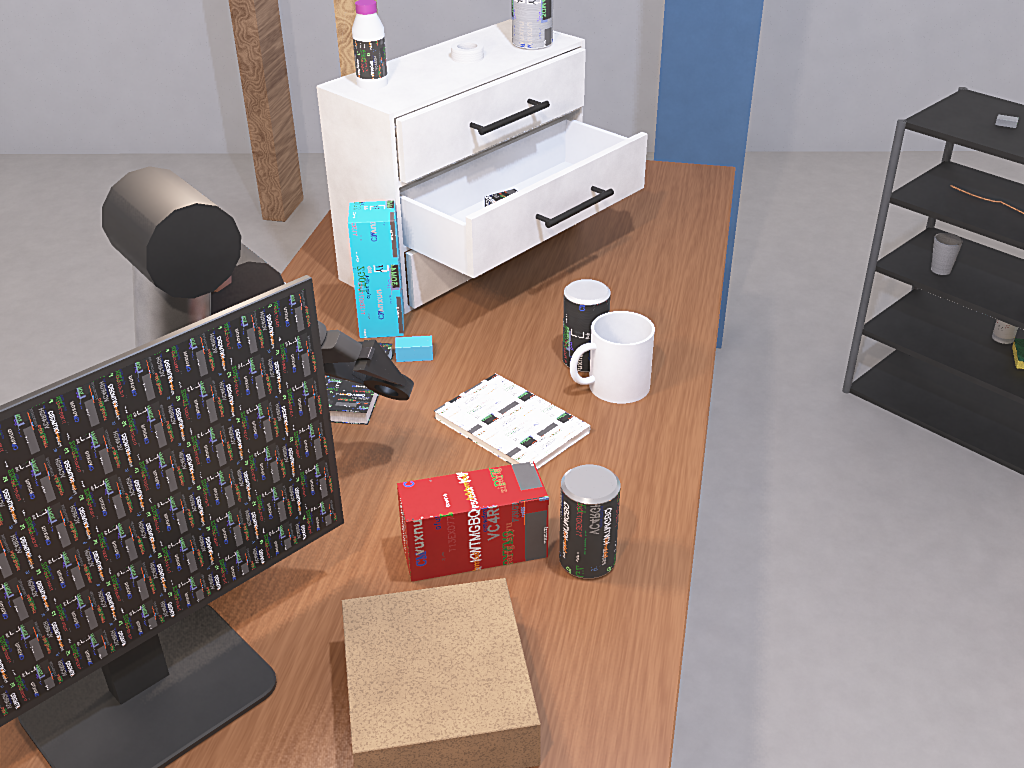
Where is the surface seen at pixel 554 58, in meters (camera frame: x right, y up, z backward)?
(0.068, 0.519, -1.755)

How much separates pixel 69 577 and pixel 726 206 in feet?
4.601

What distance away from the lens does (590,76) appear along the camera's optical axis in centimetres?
427.7

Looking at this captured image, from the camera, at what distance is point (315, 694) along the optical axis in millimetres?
1136

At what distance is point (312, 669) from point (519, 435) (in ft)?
1.441

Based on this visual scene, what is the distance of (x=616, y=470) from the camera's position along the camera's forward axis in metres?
1.423

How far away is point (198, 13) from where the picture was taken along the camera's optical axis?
415.4 cm

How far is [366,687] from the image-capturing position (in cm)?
106.4

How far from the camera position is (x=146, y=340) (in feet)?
3.608

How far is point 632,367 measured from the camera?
150.7 cm

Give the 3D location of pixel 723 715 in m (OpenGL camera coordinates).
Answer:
(0.425, -0.666, -2.215)

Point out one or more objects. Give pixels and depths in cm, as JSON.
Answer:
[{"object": "monitor", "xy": [157, 530], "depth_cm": 104.0}, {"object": "mug", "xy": [616, 361], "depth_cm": 150.1}]

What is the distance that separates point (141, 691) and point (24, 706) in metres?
0.133

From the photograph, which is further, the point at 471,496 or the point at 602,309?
the point at 602,309

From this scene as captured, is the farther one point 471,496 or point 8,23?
point 8,23

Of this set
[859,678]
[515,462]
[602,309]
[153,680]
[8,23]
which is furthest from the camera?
[8,23]

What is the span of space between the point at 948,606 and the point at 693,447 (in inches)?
50.98

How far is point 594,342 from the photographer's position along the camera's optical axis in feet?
4.963
